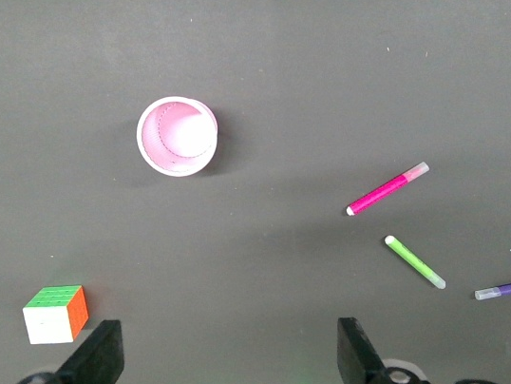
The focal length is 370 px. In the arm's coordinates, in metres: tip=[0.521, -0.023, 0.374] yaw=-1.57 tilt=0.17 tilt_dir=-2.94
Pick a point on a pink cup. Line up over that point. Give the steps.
Pink cup: pixel (177, 127)
Where the gripper would land: (237, 179)
Error right in the picture ≈ -0.081 m
Error up in the picture ≈ 0.075 m
Picture right, in the arm's axes = (cos(yaw), sin(yaw)) = (cos(-1.57), sin(-1.57)) = (0.001, -1.000)
Picture up, in the arm's axes = (-sin(yaw), cos(yaw)) = (1.000, 0.001)
Move = error right · picture right + error up · picture up = -0.081 · (0.001, -1.000) + 0.075 · (1.000, 0.001) = (0.075, 0.081) m
Goal = tip + move = (0.521, -0.023) + (0.075, 0.081) = (0.596, 0.058) m
Length of the move = √(0.075² + 0.081²) = 0.110 m
Lined up already (within 0.02 m)? 0.110 ≥ 0.02, so no
